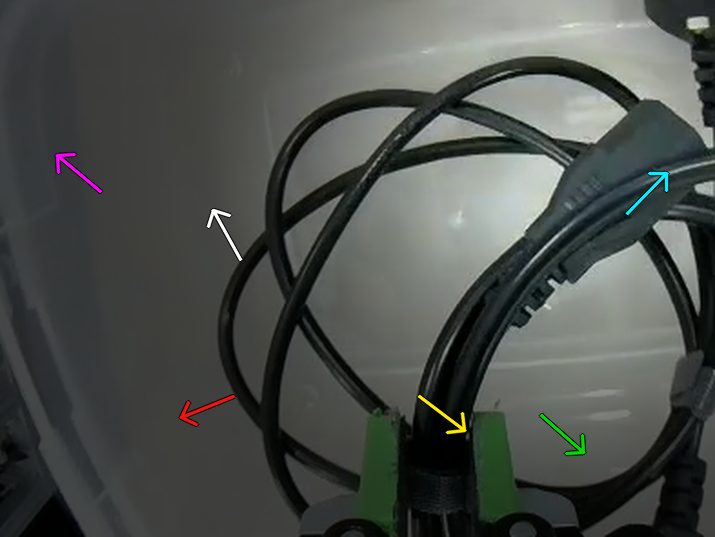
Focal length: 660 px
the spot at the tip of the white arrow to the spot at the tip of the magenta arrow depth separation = 2.9 inches
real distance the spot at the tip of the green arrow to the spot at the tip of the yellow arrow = 5.2 inches
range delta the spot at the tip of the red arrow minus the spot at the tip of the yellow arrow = 3.2 inches
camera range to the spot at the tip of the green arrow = 9.9 inches
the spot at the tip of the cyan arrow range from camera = 5.1 inches
